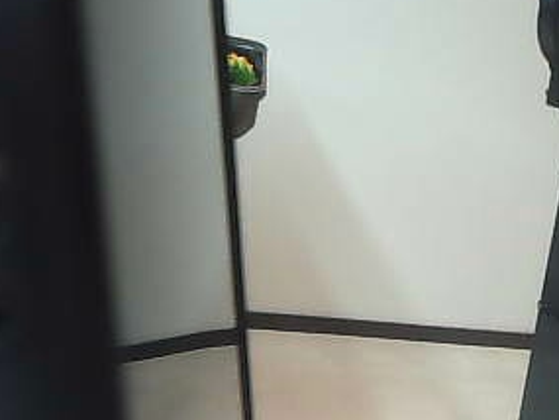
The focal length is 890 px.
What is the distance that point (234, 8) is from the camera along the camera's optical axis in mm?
2143

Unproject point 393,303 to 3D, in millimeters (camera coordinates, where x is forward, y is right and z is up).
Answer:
(2398, 309, -253)

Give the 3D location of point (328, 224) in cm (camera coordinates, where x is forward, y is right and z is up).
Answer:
(232.7, 12.9, -3.9)

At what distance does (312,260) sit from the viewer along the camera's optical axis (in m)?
2.361

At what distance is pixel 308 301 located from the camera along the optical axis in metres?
2.398

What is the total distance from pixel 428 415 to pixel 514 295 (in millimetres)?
471

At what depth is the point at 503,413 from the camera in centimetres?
217.4

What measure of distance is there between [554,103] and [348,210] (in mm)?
1913

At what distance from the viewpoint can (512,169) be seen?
89.66 inches

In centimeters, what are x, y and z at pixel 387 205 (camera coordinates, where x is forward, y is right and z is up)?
(230.8, 28.0, 1.2)

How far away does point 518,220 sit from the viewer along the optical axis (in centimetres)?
232.1

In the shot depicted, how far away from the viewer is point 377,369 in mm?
2292

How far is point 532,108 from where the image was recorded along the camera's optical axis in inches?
87.42

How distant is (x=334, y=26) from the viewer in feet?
7.081
